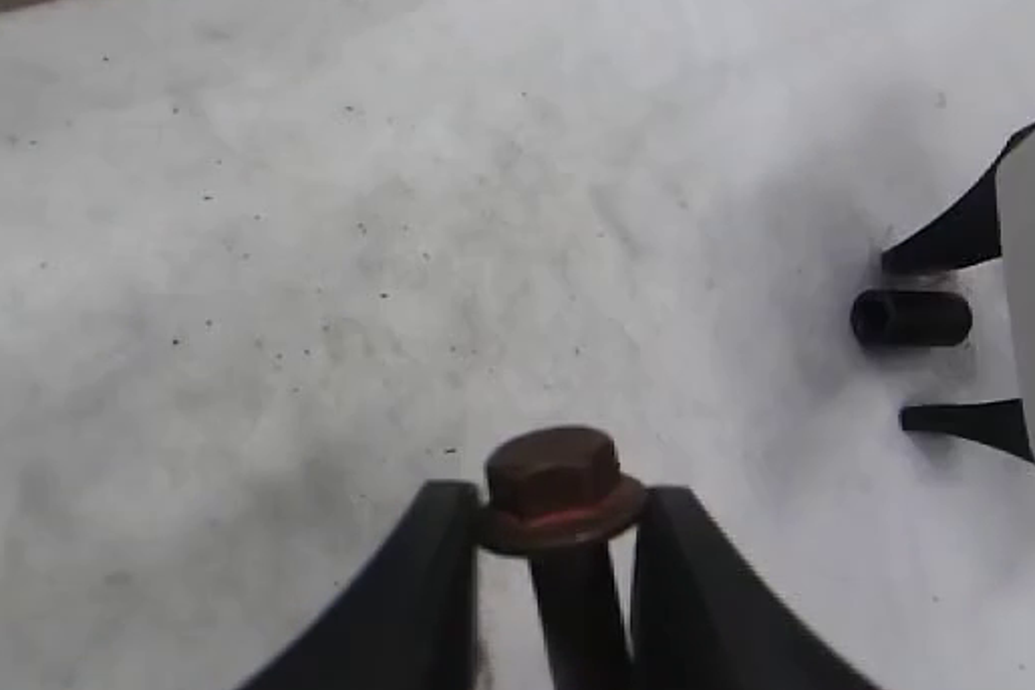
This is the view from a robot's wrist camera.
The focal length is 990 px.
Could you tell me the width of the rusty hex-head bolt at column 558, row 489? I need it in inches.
0.6in
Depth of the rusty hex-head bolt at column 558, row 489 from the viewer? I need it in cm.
10.8cm
